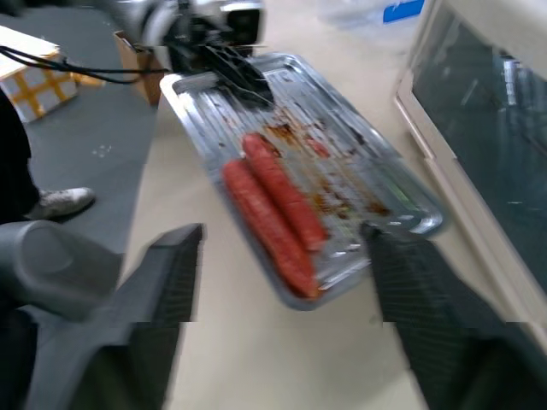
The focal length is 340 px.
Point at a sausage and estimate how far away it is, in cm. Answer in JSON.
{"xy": [253, 202], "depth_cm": 21.3}
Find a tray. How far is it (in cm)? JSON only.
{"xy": [363, 183], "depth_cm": 24.9}
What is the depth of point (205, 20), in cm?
28.5
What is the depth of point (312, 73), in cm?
32.6
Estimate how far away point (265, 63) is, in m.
0.322
